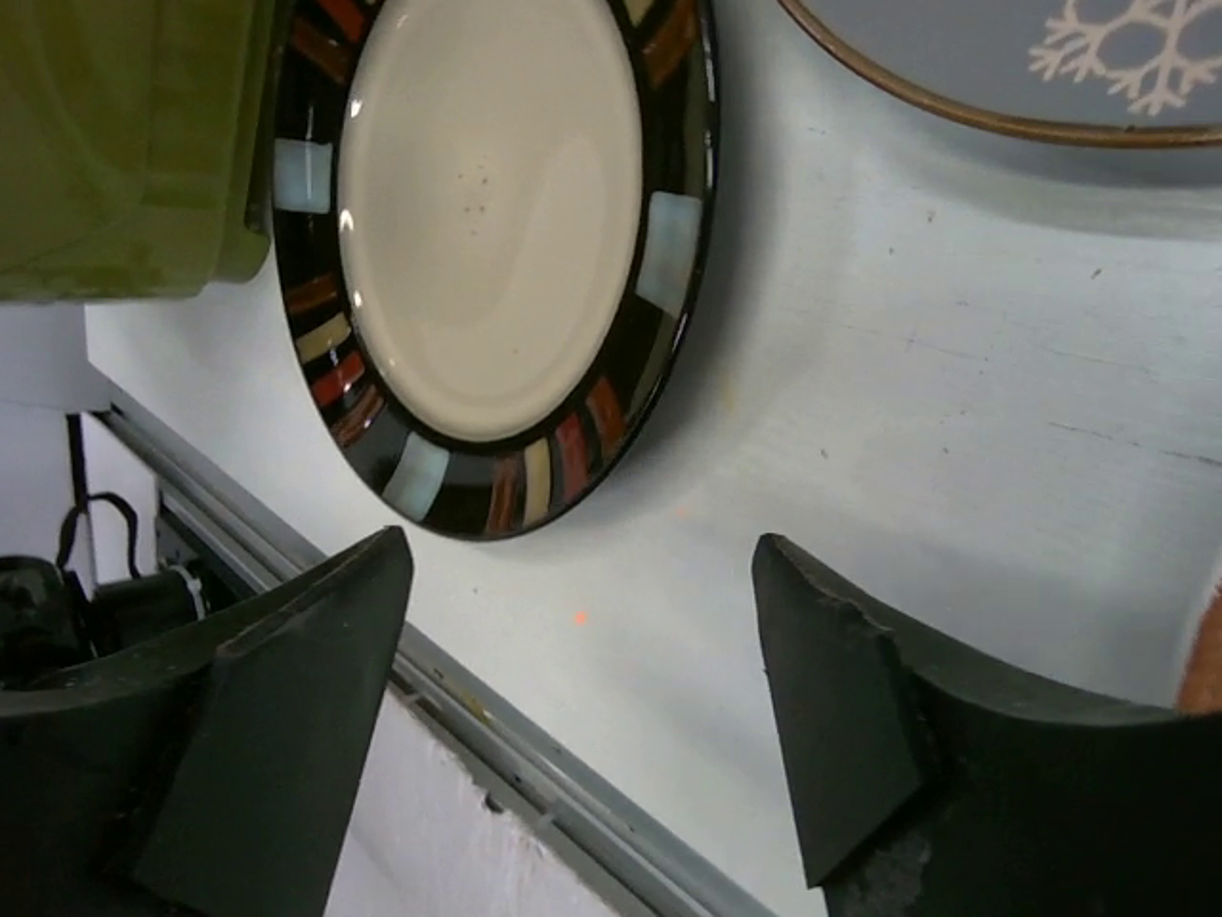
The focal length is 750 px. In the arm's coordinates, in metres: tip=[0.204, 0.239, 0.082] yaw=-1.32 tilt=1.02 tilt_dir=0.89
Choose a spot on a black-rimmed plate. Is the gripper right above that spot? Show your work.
Black-rimmed plate: pixel (493, 182)
Where the gripper would land: (766, 508)
Offset right in the image ≈ -0.102 m
Offset up in the image ≈ 0.097 m
Image right, in the arm's axes = (cos(yaw), sin(yaw)) = (cos(-1.32), sin(-1.32)) = (0.248, -0.969)
Image up, in the arm's axes = (-sin(yaw), cos(yaw)) = (0.969, 0.248)
Move = offset right × image right + offset up × image up = -0.102 × (0.248, -0.969) + 0.097 × (0.969, 0.248) = (0.069, 0.123) m
Goal = tip + move = (0.204, 0.239) + (0.069, 0.123) = (0.273, 0.362) m
Length of the move = √(0.069² + 0.123²) = 0.141 m
Lined up (within 0.02 m)? 0.141 ≥ 0.02, so no
